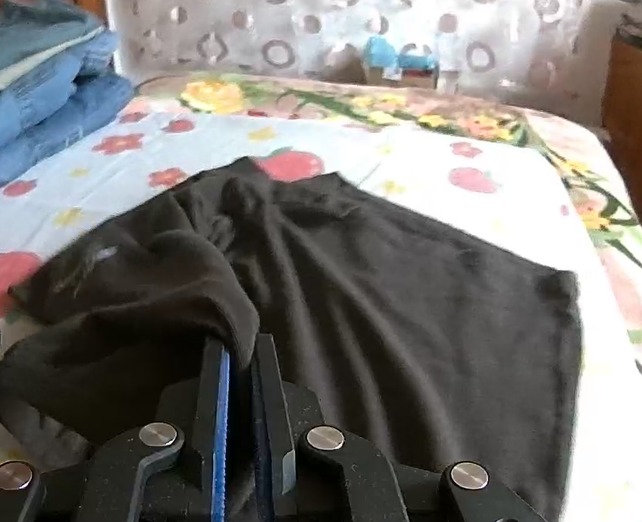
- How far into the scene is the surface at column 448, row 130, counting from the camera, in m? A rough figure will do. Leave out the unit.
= 1.19
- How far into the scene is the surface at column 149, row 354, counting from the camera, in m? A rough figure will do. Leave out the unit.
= 0.14
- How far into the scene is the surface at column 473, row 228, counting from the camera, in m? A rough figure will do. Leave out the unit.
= 0.33
